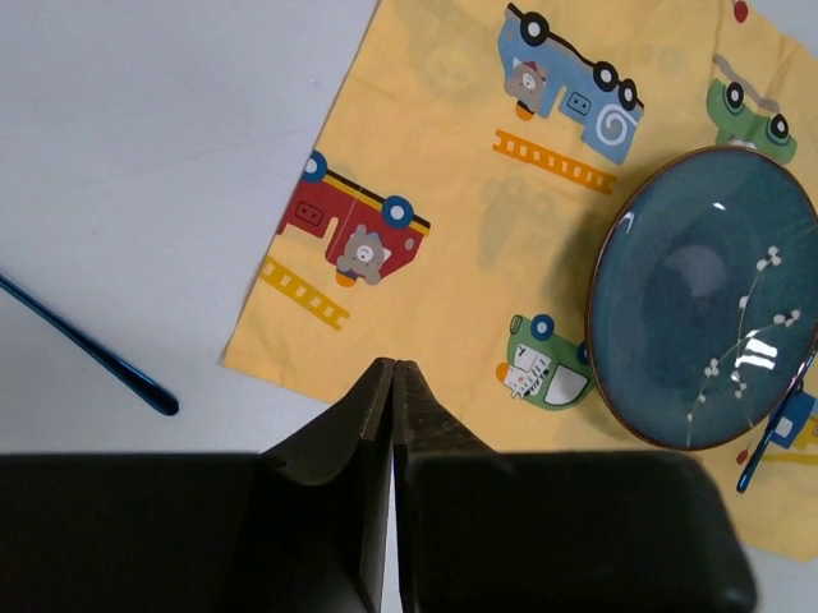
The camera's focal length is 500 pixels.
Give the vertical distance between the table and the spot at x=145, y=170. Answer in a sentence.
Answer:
Measured up from the table, the spot at x=145, y=170 is at 0.0 inches.
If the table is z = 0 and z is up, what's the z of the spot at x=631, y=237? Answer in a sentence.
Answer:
Relative to the table, the height of the spot at x=631, y=237 is 0.8 inches.
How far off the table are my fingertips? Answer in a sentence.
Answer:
The fingertips are 5.9 inches off the table.
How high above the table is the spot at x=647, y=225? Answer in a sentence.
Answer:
Measured up from the table, the spot at x=647, y=225 is at 0.7 inches.
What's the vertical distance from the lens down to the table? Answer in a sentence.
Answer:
The lens's height over the table is 11.4 inches.
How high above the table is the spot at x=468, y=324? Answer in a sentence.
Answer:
The spot at x=468, y=324 is 0.0 inches above the table.
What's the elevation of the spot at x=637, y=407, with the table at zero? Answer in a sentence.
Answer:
The spot at x=637, y=407 is 0.8 inches above the table.
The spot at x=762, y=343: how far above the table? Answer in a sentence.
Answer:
The spot at x=762, y=343 is 0.6 inches above the table.
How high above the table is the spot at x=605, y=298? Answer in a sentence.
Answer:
Measured up from the table, the spot at x=605, y=298 is at 0.8 inches.
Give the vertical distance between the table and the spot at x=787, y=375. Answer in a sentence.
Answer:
Measured up from the table, the spot at x=787, y=375 is at 1.0 inches.
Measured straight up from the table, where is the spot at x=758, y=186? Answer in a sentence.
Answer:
Relative to the table, the height of the spot at x=758, y=186 is 0.8 inches.
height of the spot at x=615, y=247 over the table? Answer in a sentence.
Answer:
Measured up from the table, the spot at x=615, y=247 is at 0.9 inches.
